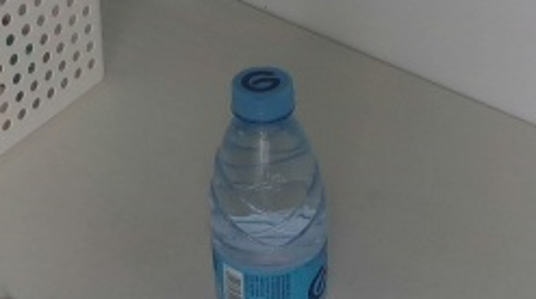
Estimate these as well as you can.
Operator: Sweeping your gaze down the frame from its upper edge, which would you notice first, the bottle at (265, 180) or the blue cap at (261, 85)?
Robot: the blue cap
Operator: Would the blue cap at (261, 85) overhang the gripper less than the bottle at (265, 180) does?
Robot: yes
